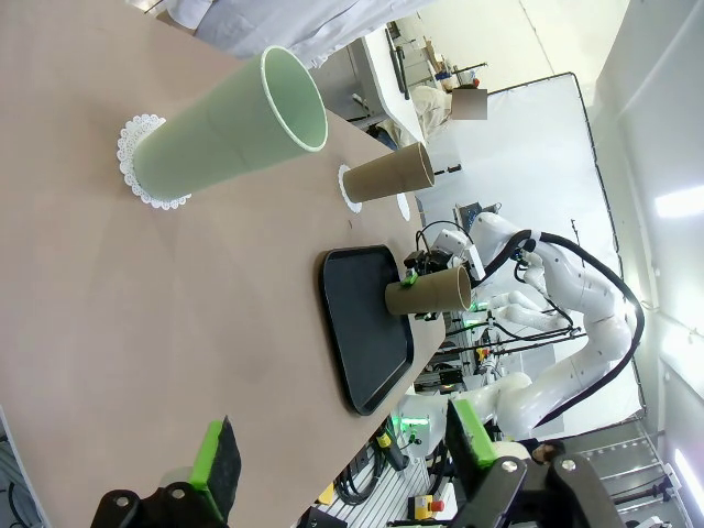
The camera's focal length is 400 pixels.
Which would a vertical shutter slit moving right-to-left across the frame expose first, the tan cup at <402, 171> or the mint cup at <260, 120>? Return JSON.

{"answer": "the tan cup"}

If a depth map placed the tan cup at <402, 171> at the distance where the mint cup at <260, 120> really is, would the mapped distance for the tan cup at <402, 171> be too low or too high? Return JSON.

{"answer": "too low"}

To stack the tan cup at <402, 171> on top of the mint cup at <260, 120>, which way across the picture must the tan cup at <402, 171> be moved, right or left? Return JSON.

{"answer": "left"}

